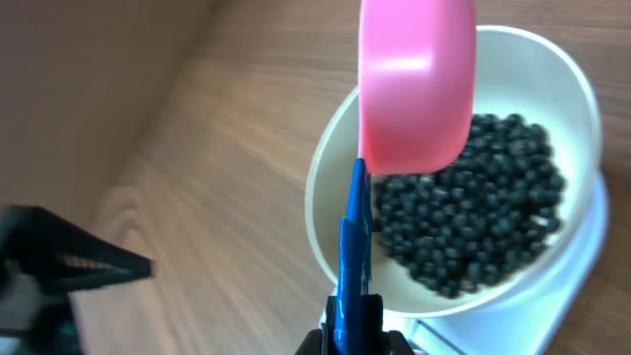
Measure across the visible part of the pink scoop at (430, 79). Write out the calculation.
Real size ≈ 3.4 cm
Edges: (359, 79), (473, 79)
Apparent size = 473 - 359 = 114 px
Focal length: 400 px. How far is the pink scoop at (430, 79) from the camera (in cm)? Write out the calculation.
Depth = focal length · real size / apparent size = 400 · 3.4 / 114 = 11.9 cm
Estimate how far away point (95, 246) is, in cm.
24.8
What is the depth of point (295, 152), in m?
0.462
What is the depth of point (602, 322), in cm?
22.6
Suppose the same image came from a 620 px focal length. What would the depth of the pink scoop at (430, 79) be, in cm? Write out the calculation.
Depth = focal length · real size / apparent size = 620 · 3.4 / 114 = 18.5 cm
